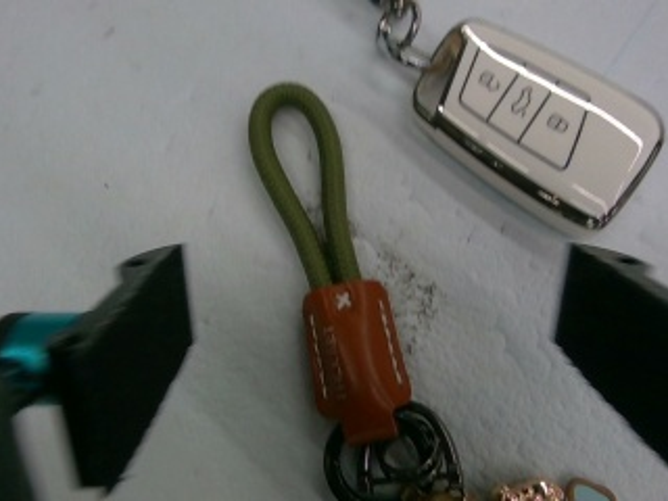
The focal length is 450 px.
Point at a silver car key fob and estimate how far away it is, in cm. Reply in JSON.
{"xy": [539, 120], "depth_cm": 12.3}
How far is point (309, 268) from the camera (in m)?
0.129
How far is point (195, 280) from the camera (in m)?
0.135
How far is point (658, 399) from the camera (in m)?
0.071
